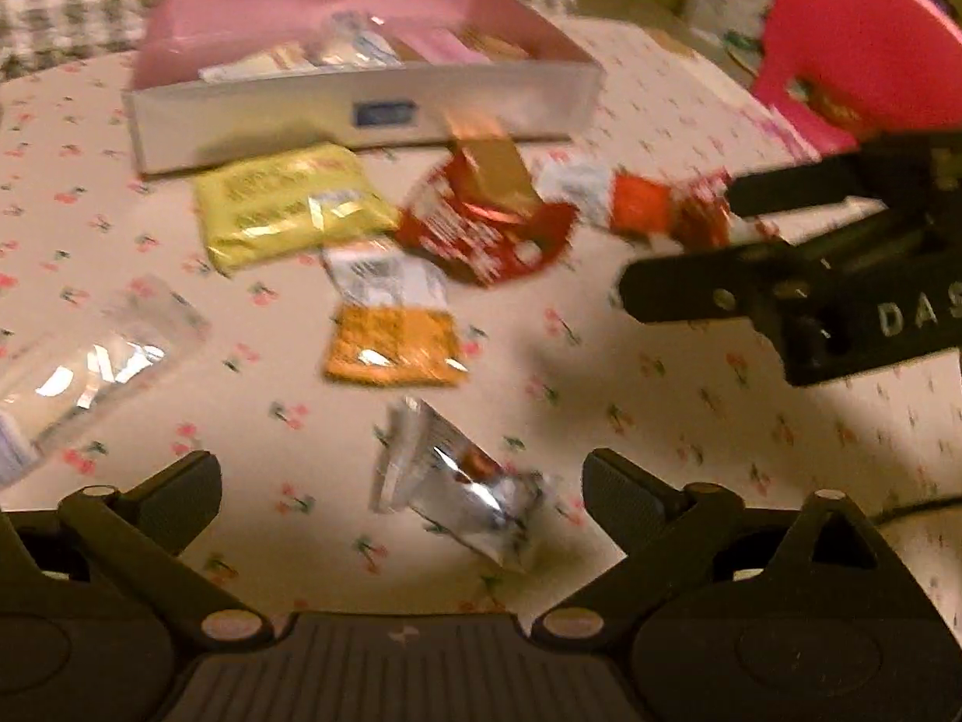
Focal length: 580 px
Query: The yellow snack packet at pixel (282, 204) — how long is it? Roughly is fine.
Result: 8 centimetres
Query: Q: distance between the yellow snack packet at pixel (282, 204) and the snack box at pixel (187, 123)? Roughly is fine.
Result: 7 centimetres
